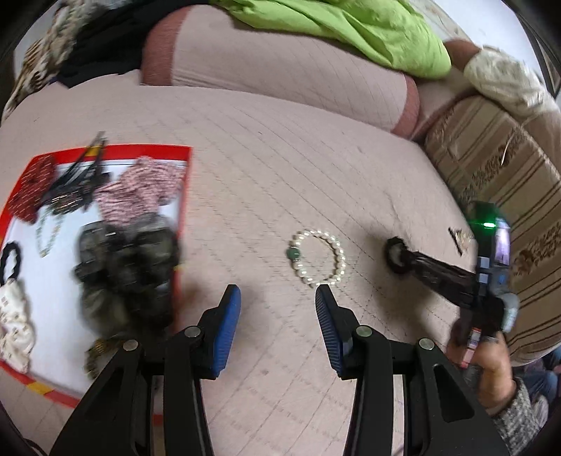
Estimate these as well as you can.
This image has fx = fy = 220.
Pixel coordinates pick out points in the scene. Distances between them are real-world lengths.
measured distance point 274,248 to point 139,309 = 5.5 inches
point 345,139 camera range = 15.2 inches
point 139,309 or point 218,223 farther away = point 218,223
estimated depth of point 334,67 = 15.4 inches
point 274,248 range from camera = 8.5 inches
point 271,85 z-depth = 16.2 inches
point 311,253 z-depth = 8.9 inches
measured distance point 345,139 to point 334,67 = 8.3 inches
